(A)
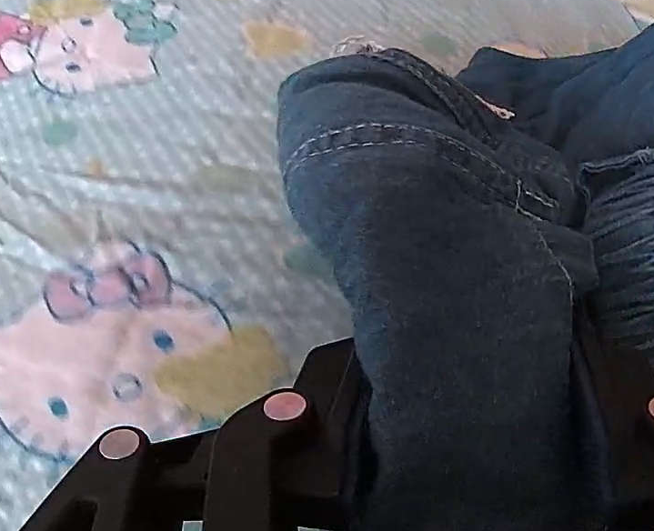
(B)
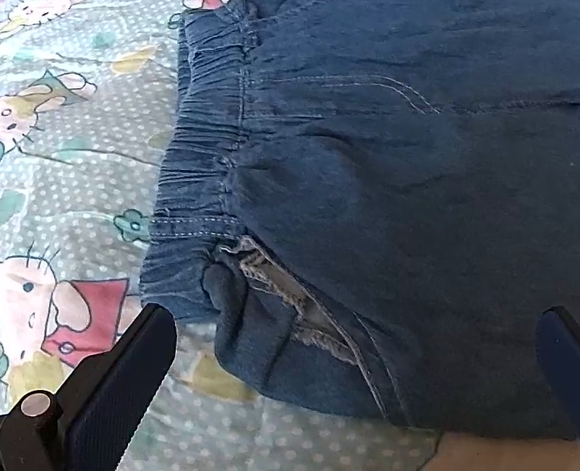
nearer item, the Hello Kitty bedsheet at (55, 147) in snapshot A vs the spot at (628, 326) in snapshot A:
the spot at (628, 326) in snapshot A
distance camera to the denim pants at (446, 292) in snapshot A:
9 cm
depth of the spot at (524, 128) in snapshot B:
21 cm
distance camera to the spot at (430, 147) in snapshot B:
20 cm
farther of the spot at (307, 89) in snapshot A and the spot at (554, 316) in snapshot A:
the spot at (307, 89) in snapshot A
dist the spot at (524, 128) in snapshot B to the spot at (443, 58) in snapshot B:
7 cm
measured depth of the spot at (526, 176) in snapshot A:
12 cm
